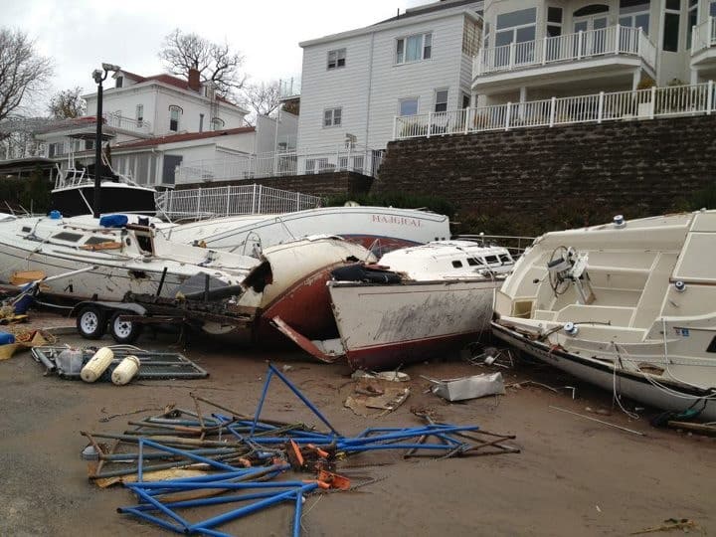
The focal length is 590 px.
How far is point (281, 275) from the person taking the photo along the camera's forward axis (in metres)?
10.9

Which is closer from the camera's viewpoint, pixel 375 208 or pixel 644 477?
pixel 644 477

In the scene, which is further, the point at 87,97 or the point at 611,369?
the point at 87,97

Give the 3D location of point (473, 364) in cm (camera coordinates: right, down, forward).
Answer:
(211, 175, 1072)

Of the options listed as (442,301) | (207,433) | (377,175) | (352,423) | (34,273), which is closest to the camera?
(207,433)

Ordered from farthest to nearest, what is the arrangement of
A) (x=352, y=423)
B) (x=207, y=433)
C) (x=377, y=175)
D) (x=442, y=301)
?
(x=377, y=175)
(x=442, y=301)
(x=352, y=423)
(x=207, y=433)

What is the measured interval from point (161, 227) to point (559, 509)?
13.6 metres

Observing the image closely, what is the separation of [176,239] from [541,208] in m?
11.3

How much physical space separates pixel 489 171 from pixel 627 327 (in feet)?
41.2

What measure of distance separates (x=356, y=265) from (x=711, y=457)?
5.61m

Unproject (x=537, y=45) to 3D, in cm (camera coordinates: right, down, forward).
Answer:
(681, -847, 2238)

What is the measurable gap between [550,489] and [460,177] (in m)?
16.9

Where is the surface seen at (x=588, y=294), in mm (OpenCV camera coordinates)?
(4089, 468, 10469)

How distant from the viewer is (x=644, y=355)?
7.72m

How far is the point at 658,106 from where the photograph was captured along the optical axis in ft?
60.8

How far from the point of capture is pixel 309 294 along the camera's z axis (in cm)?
1085

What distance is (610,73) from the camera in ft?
69.2

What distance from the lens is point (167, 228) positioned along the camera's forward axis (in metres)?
16.0

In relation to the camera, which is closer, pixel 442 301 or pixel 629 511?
pixel 629 511

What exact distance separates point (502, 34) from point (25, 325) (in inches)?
818

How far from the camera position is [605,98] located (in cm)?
2011

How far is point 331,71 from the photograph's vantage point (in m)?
29.0

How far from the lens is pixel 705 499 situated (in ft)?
17.2
